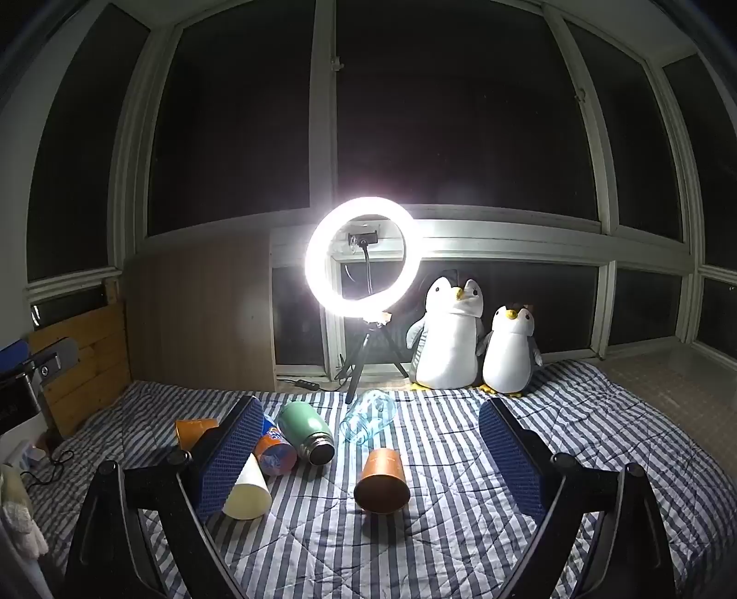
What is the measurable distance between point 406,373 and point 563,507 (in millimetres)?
737

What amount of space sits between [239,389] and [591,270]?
3.753 ft

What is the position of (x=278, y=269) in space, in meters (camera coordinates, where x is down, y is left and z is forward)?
(-0.139, 0.257, 0.763)

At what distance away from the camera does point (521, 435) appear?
8.2 centimetres

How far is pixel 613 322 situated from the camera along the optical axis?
0.76 m

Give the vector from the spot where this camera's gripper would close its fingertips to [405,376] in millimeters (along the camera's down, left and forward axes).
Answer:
(121, -97, 642)

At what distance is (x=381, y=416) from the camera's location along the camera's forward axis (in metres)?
0.50

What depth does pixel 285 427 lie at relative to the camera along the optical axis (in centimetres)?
45.9

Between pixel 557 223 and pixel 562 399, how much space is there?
20.45 inches

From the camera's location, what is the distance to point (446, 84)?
24.32 inches

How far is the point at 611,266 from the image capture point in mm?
676

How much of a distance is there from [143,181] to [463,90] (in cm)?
107.3

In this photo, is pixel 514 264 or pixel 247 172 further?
pixel 514 264

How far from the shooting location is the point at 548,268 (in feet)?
2.42

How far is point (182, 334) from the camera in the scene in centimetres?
67.8

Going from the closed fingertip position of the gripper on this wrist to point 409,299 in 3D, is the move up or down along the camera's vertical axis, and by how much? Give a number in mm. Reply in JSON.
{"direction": "up", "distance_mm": 90}

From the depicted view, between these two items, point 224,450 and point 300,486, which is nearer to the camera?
point 224,450

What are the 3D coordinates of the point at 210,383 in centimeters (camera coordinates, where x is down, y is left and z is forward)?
(17.6, 43.8, 67.9)

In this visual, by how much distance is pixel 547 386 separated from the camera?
578 millimetres

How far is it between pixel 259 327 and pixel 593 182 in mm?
1148

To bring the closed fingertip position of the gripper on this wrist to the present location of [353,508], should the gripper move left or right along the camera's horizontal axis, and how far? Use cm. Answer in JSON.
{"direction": "left", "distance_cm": 2.4}

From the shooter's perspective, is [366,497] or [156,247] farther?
[156,247]

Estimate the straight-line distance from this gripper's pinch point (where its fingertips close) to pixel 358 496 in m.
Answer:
0.28

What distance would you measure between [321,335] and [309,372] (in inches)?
4.50

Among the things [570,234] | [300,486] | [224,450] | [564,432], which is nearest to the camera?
[224,450]

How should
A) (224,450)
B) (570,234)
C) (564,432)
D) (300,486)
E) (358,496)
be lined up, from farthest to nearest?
1. (570,234)
2. (564,432)
3. (300,486)
4. (358,496)
5. (224,450)

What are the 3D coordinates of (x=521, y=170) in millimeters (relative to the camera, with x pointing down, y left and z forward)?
(-442, -450, 675)
